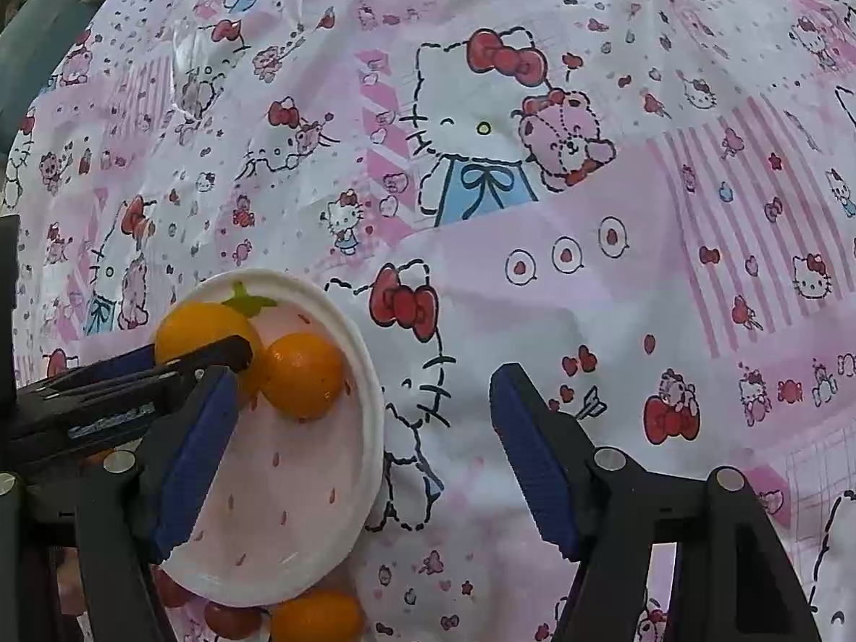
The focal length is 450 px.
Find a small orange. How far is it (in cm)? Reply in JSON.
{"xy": [303, 369], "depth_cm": 21.1}
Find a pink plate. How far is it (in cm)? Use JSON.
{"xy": [291, 496], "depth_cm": 21.8}
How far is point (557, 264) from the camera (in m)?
0.19
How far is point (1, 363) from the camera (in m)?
0.13
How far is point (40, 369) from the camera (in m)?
0.34
